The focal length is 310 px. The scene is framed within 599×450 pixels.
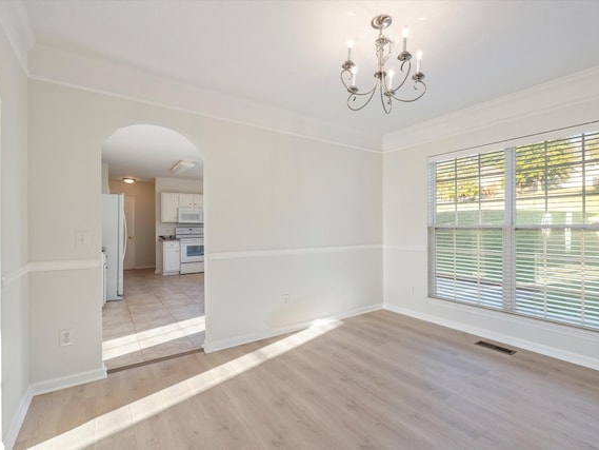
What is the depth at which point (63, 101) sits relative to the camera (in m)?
2.56

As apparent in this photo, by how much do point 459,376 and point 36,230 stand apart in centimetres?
359

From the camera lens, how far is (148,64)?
2.70 metres

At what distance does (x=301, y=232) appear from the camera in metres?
3.86

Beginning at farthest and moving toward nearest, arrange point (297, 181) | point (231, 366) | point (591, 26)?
1. point (297, 181)
2. point (231, 366)
3. point (591, 26)

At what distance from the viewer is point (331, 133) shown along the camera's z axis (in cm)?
412

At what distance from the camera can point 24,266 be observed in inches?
91.2

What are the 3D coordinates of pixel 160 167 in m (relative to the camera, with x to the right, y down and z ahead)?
(-3.10, -1.30, 7.07)

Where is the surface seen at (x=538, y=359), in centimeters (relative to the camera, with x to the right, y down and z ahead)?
(228, 128, 284)

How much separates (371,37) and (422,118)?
1965 mm

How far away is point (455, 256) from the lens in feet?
12.6

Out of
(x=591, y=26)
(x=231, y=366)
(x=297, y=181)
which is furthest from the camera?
(x=297, y=181)

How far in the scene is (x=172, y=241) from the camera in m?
8.12

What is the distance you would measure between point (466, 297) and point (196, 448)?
3.25 m

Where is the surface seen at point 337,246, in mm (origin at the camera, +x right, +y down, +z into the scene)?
(525, 289, 4198)

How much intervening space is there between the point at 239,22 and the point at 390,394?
2.88 meters

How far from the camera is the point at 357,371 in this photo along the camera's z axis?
8.85ft

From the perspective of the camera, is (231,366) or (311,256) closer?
(231,366)

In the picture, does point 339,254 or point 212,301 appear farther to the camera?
point 339,254

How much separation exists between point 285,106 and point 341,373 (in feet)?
9.29

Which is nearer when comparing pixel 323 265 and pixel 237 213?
pixel 237 213

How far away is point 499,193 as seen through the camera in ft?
11.1

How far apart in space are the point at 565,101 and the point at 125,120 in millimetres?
4071
